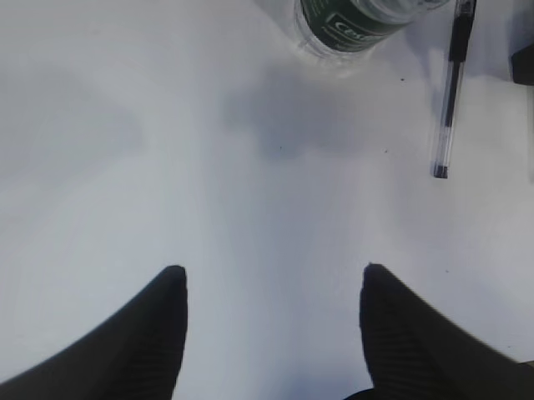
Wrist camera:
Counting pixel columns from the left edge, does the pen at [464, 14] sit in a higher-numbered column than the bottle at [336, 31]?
yes
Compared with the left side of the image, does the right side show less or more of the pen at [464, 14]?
more
